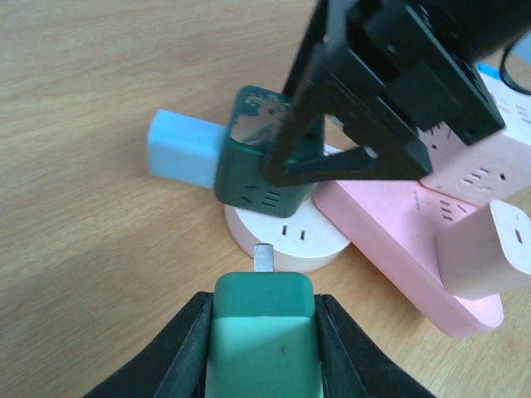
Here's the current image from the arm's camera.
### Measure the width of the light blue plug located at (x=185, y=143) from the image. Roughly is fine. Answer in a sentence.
Edge to edge, the light blue plug located at (x=185, y=143) spans 0.04 metres.

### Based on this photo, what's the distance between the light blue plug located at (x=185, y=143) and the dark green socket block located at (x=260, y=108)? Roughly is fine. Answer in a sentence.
The light blue plug located at (x=185, y=143) and the dark green socket block located at (x=260, y=108) are 0.05 metres apart.

